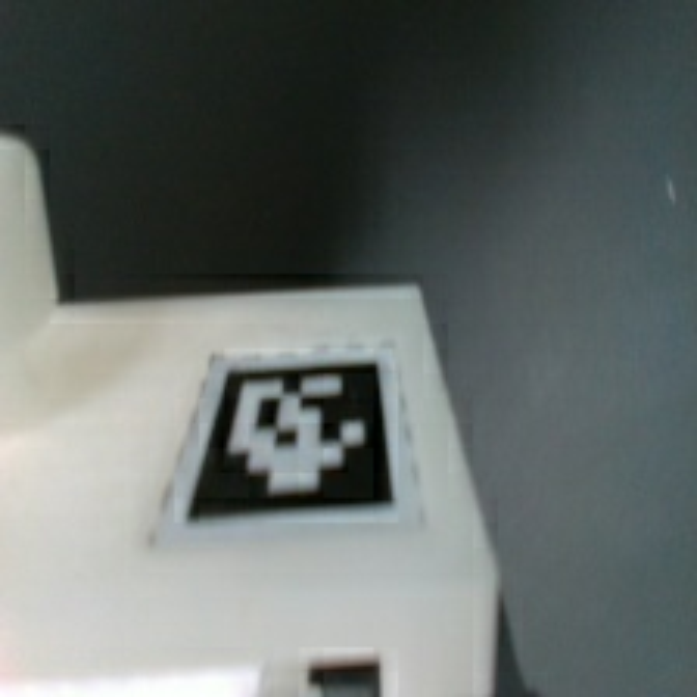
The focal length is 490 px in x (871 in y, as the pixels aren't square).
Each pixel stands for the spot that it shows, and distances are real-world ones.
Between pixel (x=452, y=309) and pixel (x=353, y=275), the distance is 2.5cm.
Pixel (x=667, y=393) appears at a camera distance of 12.7cm.
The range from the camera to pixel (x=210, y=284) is 11.8cm.
